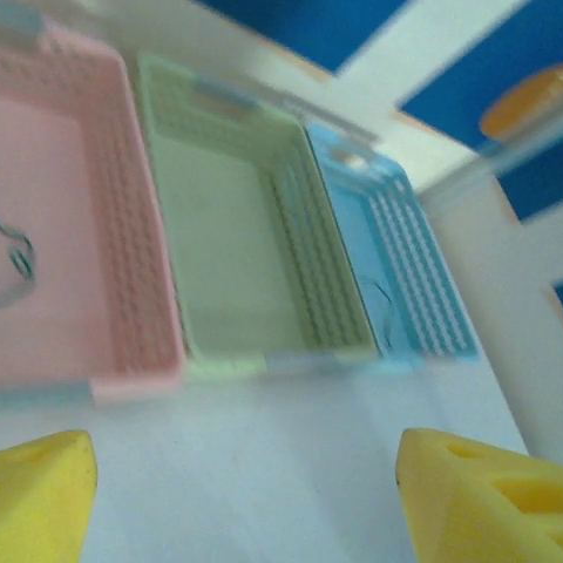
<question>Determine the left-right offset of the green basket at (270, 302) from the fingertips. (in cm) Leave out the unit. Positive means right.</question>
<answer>2.9</answer>
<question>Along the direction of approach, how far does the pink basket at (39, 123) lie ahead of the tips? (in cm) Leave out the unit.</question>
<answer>35.3</answer>
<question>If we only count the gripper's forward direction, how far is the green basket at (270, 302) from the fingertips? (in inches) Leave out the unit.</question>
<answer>14.3</answer>
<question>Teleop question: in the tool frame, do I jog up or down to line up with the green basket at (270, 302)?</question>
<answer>down</answer>
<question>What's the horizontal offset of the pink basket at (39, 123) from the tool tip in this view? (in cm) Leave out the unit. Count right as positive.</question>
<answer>-18.0</answer>
